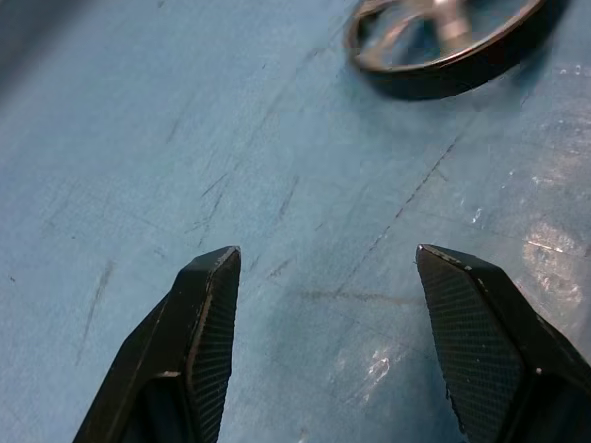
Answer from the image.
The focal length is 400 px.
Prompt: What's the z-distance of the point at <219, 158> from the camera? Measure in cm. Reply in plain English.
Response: The distance between the camera and the point at <219, 158> comes out to 19.1 cm.

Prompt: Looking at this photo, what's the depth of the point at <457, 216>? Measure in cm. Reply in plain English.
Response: The picture puts the point at <457, 216> at a depth of 13.5 cm.

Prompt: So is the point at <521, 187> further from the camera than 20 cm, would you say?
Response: No.

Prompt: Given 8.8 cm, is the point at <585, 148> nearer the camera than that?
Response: No.

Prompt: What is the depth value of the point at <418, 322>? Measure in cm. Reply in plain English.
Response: Seen from the camera, the point at <418, 322> lies at a depth of 12.3 cm.

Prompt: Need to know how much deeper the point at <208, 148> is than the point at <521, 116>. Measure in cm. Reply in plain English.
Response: The depth offset of the point at <208, 148> relative to the point at <521, 116> is 5.5 cm.

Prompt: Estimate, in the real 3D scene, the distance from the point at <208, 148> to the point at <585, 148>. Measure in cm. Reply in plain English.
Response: The Euclidean distance from the point at <208, 148> to the point at <585, 148> measures 15.6 cm.

